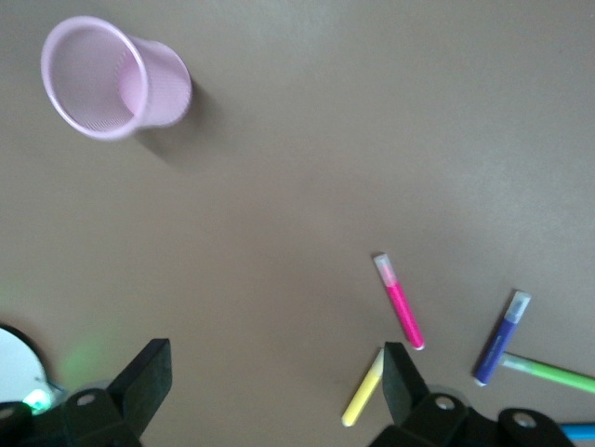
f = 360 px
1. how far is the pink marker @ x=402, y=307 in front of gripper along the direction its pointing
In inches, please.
around 10.1 inches
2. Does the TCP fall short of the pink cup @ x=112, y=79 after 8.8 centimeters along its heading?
yes
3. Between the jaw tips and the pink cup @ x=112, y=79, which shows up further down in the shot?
the jaw tips
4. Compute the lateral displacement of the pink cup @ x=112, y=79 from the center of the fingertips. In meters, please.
0.181 meters to the left
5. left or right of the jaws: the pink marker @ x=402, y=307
right
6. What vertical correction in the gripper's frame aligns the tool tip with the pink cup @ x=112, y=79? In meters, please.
0.194 meters up
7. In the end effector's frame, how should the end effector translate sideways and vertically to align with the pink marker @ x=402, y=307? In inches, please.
5.1 inches to the right; 2.2 inches down
